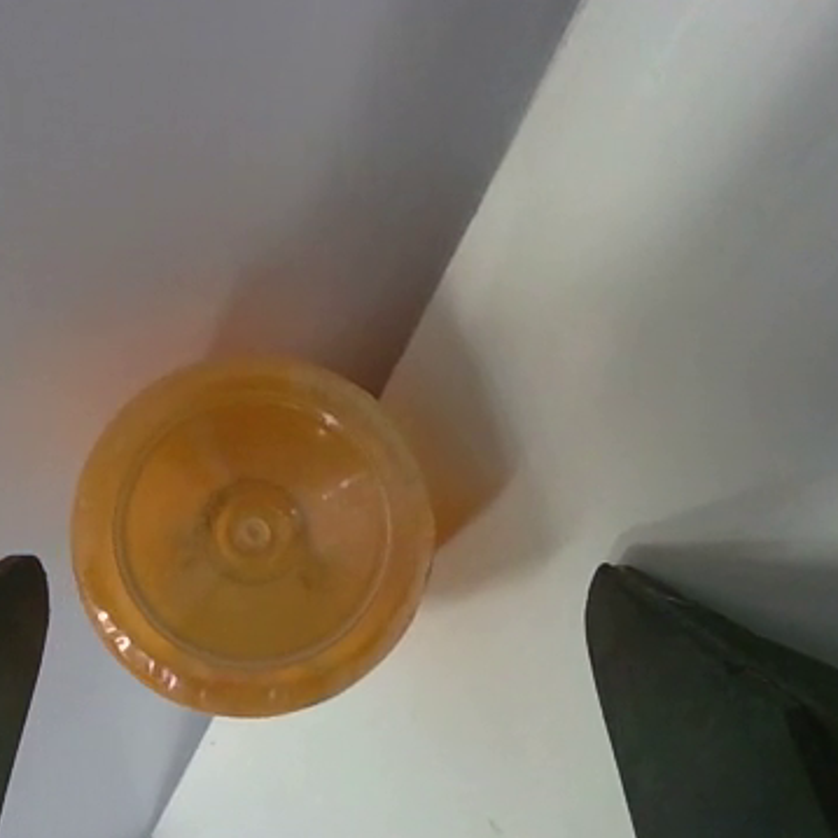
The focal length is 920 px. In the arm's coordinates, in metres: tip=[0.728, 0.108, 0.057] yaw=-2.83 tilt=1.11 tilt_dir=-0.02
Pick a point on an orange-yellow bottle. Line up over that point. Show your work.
Orange-yellow bottle: at (255, 521)
Going straight down, the gripper lands at: (367, 565)
Offset right in the picture ≈ -0.015 m
Offset up in the picture ≈ 0.004 m
Picture right, in the arm's axes = (cos(yaw), sin(yaw)) = (cos(-2.83), sin(-2.83)) = (-0.952, -0.307)
Picture up, in the arm's axes = (-sin(yaw), cos(yaw)) = (0.307, -0.952)
Move = offset right × picture right + offset up × picture up = -0.015 × (-0.952, -0.307) + 0.004 × (0.307, -0.952) = (0.016, 0.001) m
New position = tip + move = (0.728, 0.108) + (0.016, 0.001) = (0.744, 0.109) m
Length of the move = √(0.016² + 0.001²) = 0.016 m
Lined up before the move (within 0.02 m)? 0.016 < 0.02, so yes
